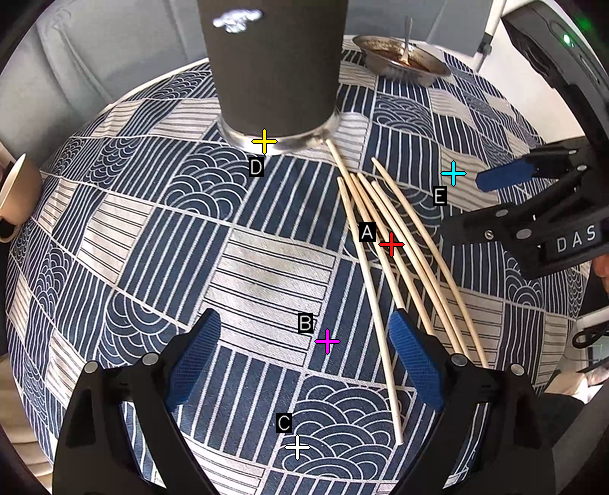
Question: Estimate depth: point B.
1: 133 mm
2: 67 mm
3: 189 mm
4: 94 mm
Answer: 1

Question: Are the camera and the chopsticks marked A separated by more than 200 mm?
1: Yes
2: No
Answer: 2

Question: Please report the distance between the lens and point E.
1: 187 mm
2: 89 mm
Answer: 1

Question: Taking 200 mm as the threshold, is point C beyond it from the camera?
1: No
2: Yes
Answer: 1

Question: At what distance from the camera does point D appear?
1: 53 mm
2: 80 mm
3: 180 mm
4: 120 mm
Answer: 3

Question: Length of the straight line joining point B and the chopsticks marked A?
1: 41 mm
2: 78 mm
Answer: 2

